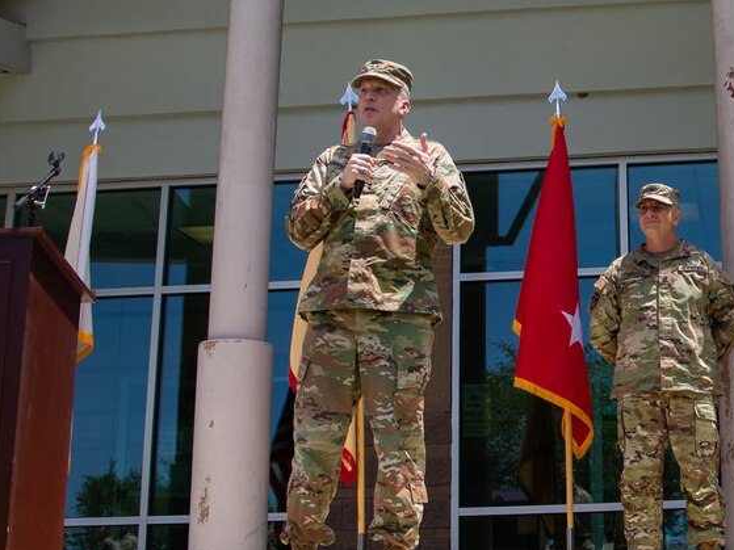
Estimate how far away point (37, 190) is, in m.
5.03
